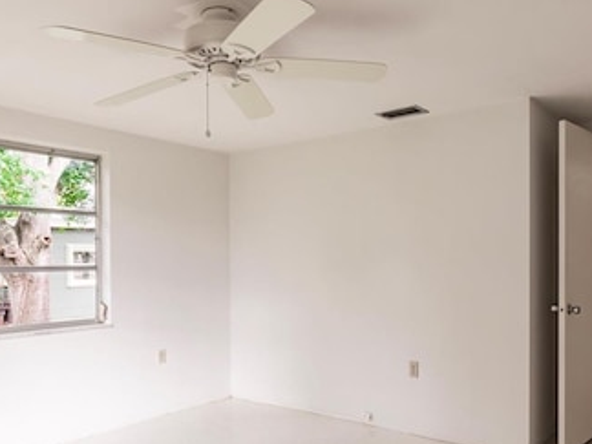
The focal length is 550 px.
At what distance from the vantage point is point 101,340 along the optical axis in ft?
12.9

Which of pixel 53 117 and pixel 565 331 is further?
pixel 53 117

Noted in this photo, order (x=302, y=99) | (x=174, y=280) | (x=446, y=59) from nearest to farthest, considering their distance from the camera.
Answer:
(x=446, y=59) < (x=302, y=99) < (x=174, y=280)

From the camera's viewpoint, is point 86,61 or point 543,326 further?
point 543,326

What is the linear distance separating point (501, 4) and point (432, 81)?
884 millimetres

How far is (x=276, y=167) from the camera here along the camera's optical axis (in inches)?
182

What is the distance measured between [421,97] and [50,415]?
10.2 ft

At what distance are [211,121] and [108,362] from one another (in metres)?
1.86

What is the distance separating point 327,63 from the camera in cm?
202

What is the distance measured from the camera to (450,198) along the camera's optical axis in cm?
358

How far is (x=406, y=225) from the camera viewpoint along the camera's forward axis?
3789 millimetres

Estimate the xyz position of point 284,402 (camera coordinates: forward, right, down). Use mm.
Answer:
(4453, -91, 1510)

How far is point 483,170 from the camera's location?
344 centimetres

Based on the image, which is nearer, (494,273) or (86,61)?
(86,61)

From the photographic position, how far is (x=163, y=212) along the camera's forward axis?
4.39 meters

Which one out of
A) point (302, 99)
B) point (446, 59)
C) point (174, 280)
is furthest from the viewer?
point (174, 280)

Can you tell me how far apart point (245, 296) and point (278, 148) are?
1.30 metres

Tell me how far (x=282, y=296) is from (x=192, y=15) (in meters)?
2.71

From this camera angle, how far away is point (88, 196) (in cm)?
408

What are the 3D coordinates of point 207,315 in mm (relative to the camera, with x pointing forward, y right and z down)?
(4672, -744, 806)

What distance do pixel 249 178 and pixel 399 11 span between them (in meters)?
2.79

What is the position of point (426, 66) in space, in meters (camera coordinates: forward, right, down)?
(2.78, 0.66, -0.76)

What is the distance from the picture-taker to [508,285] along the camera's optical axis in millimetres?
3279
